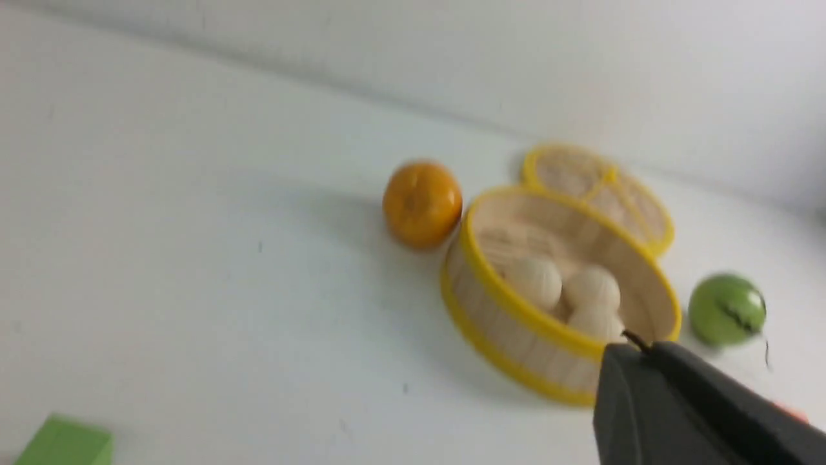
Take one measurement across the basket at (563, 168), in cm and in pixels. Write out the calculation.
True size ≈ 22.3 cm
Opposite edges: (531, 151), (674, 232)
Apparent size = sqrt((674 - 531)^2 + (232 - 151)^2) = 164 px
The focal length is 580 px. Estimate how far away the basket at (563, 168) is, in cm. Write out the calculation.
Distance from the camera = focal length * true size / apparent size = 580 * 22.3 / 164 = 78.9 cm
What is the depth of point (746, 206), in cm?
103.7
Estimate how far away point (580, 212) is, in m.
0.64
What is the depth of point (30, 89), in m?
0.59
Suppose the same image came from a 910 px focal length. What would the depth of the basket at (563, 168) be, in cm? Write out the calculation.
Distance from the camera = focal length * true size / apparent size = 910 * 22.3 / 164 = 123.7 cm
